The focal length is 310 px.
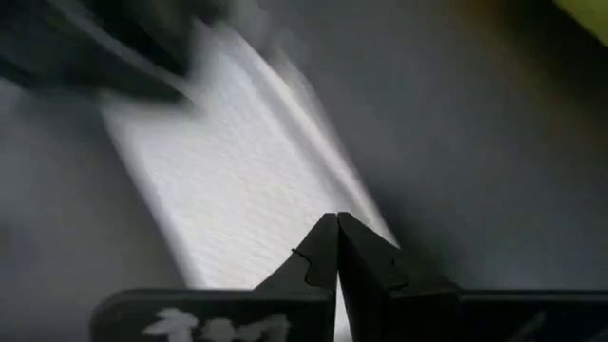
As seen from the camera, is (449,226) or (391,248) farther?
(449,226)

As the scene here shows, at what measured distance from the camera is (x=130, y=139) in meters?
0.20

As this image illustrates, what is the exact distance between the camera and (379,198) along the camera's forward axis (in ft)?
0.54

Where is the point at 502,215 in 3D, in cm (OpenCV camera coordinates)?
(9.8, 2.1, 15.2)

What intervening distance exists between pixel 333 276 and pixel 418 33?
0.506 ft

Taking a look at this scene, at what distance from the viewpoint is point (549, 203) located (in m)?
0.15

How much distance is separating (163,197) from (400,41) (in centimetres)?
16.7

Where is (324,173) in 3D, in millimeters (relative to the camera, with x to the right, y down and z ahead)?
(11, 0, 172)

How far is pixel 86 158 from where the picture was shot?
0.21m

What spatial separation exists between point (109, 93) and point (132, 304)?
213mm

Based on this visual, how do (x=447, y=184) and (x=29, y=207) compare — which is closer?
(x=447, y=184)

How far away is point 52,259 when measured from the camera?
0.21m

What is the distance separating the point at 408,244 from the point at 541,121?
0.294 ft

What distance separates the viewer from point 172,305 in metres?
0.03

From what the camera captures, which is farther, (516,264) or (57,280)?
(57,280)

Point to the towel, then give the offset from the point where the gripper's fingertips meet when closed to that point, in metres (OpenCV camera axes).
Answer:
[248, 190], offset (-0.043, -0.009, 0.071)

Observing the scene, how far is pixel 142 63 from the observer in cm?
18.0

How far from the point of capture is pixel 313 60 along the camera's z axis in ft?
0.59
